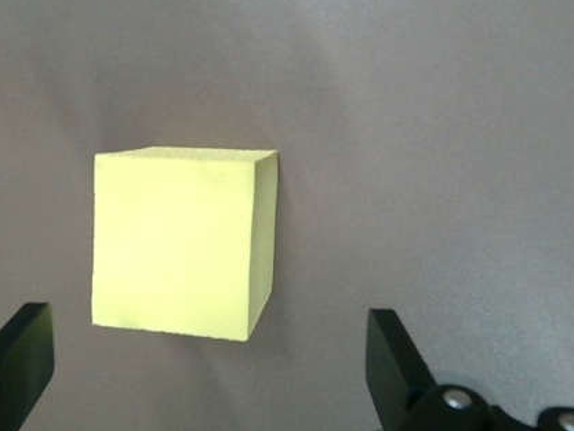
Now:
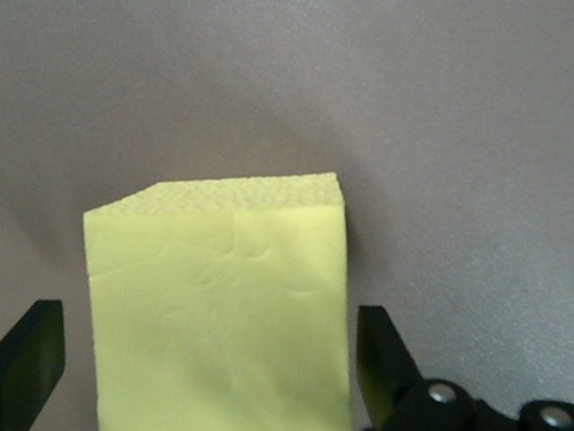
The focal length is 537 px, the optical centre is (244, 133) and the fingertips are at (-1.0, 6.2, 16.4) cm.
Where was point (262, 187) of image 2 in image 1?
[218, 152]
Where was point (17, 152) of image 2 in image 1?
[55, 116]
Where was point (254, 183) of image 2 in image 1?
[216, 150]
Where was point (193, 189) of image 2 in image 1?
[173, 150]
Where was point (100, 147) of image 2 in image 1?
[114, 117]
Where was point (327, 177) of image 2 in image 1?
[268, 152]
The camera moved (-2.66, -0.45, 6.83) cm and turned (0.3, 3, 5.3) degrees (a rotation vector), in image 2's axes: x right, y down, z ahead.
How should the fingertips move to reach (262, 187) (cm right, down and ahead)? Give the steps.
Match in image 1: (218, 152)
Lens distortion: small
Corrected for the turn = (218, 152) rotated by (-0.3, -3, -5.3) degrees = (192, 159)
Shift in x = 192 − 262 = -70 px
Pixels from centre = 192 − 244 = -52 px
Depth = (focal length × move right − pixels from centre × move ahead) ÷ shift = (537 × (-2.66) − (-52) × 6.83) ÷ (-70) = (-1428.42 − (-355.16)) ÷ (-70) = -1073.26 ÷ (-70) = 15.3 cm
Right of the camera = (x − centre x) × depth ÷ focal length = (262 − 244) × 15.3 ÷ 537 = 0.5 cm
Down from the camera = (y − centre y) × depth ÷ focal length = (187 − 133) × 15.3 ÷ 537 = 1.5 cm
From the fingertips = (right, down, depth) − fingertips = (0.5, 1.5, 15.3) − (-1.0, 6.2, 16.4) = (1.5, -4.7, -1.1) cm
Between the fingers? no
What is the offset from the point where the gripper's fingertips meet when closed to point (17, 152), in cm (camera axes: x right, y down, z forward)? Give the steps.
Match in image 1: (55, 116)
Lens distortion: small
Corrected for the turn = (55, 116) rotated by (-0.3, -3, -5.3) degrees = (22, 138)
Shift in y = 138 − 152 = -14 px
Pixels from centre = 138 − 133 = 5 px
Depth = (focal length × move down − pixels from centre × move ahead) ÷ shift = (537 × (-0.45) − 5 × 6.83) ÷ (-14) = (-241.65 − 34.15) ÷ (-14) = -275.8 ÷ (-14) = 19.7 cm
Right of the camera = (x − centre x) × depth ÷ focal length = (17 − 244) × 19.7 ÷ 537 = -8.3 cm
Down from the camera = (y − centre y) × depth ÷ focal length = (152 − 133) × 19.7 ÷ 537 = 0.7 cm
From the fingertips = (right, down, depth) − fingertips = (-8.3, 0.7, 19.7) − (-1.0, 6.2, 16.4) = (-7.3, -5.5, 3.3) cm
Between the fingers? no
